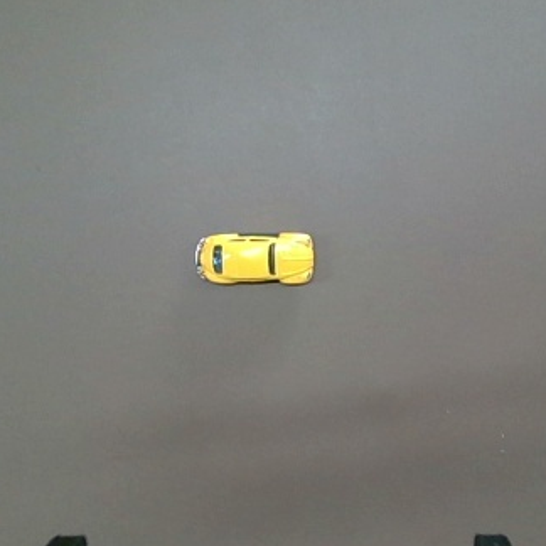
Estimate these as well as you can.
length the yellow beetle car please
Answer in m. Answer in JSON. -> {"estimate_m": 0.110}
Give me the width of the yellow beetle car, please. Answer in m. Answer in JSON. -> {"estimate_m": 0.044}
